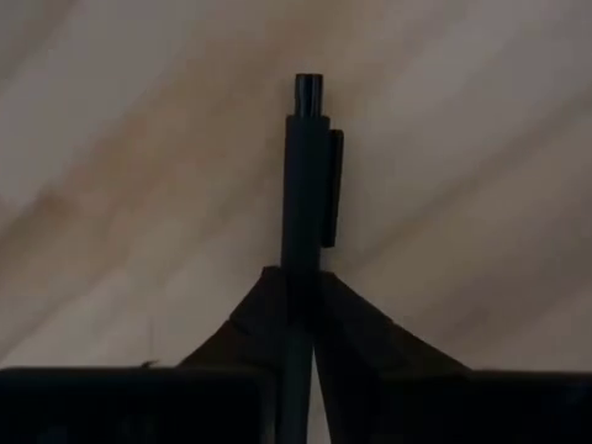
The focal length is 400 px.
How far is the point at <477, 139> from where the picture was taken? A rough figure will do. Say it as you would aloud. ten centimetres
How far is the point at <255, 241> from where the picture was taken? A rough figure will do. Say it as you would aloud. ten centimetres
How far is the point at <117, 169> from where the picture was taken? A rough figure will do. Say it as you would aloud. nine centimetres
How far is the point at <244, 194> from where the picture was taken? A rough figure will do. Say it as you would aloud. ten centimetres
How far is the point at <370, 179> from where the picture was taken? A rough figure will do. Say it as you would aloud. ten centimetres
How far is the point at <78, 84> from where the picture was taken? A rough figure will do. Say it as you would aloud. nine centimetres
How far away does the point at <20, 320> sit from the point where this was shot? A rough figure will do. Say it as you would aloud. eleven centimetres
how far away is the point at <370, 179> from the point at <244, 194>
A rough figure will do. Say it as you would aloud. three centimetres
